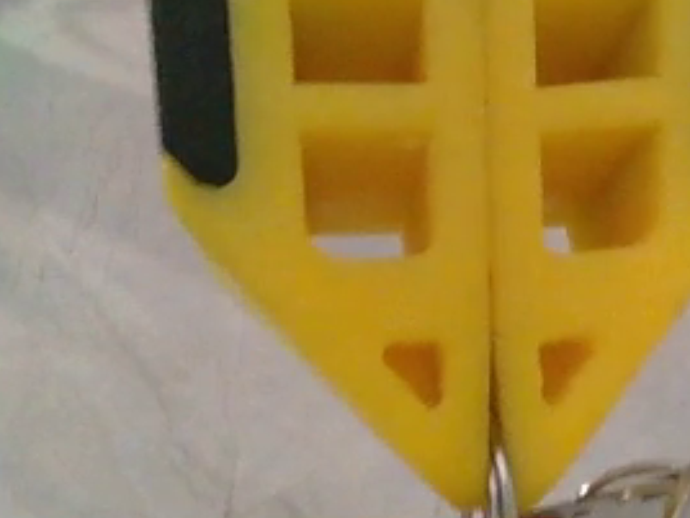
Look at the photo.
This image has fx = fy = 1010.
Operator: What distance is pixel (78, 426) from the camera at?
Robot: About 35.2 centimetres
Operator: Pixel (21, 68) and pixel (572, 191): which is further from the camera?
Robot: Pixel (21, 68)
Operator: Report the depth value at pixel (166, 387).
Robot: About 36.0 centimetres
Operator: What's the camera-distance offset of pixel (186, 372) beyond pixel (580, 117)?
Robot: About 28.3 centimetres
Operator: Report the depth value at pixel (673, 413).
Robot: About 35.2 centimetres
